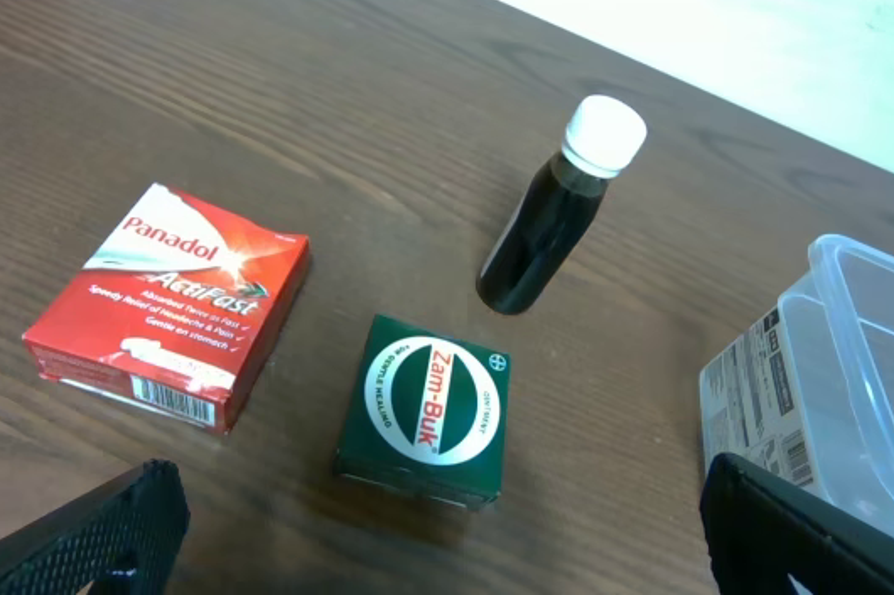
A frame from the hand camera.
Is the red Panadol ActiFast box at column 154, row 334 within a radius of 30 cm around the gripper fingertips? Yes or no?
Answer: yes
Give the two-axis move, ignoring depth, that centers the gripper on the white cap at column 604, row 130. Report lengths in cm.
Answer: 7 cm right and 3 cm up
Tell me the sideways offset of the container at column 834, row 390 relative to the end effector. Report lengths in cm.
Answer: 16 cm right
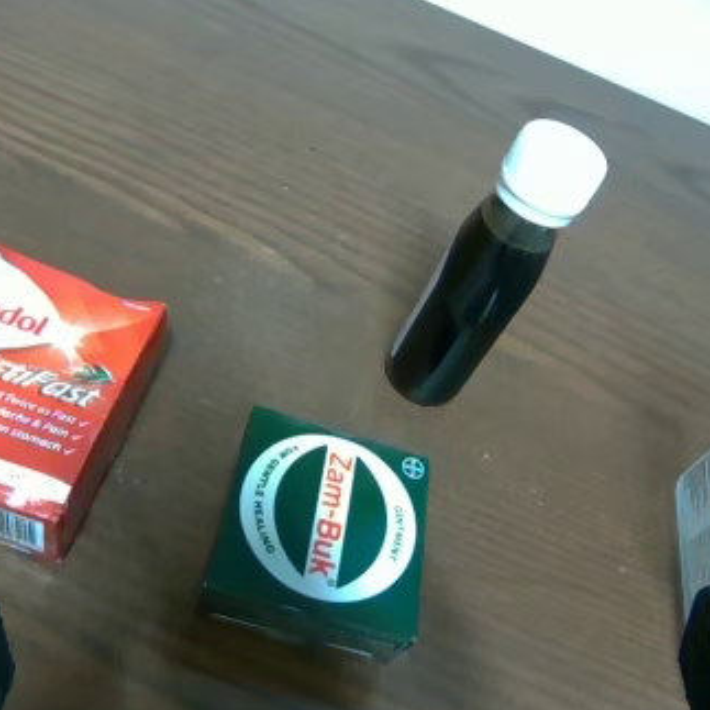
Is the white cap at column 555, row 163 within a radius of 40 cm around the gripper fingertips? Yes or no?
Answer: yes
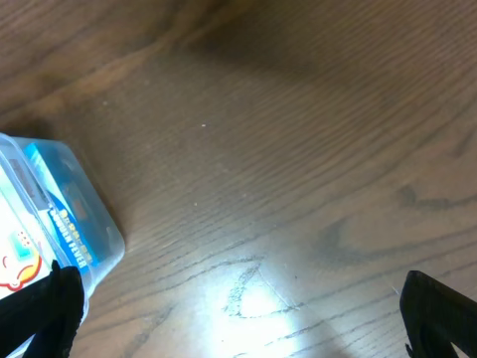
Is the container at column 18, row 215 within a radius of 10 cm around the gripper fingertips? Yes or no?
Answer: no
